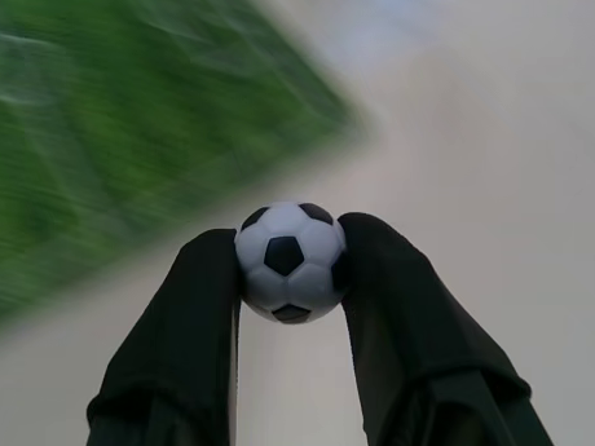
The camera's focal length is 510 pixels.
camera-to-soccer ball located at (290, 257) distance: 8.4 centimetres
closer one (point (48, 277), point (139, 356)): point (139, 356)
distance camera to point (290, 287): 8.5 centimetres
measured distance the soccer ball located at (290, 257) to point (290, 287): 0.5 centimetres
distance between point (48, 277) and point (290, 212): 10.0 centimetres
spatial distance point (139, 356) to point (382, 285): 3.5 centimetres
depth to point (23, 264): 15.2 centimetres
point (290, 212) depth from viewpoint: 8.9 centimetres
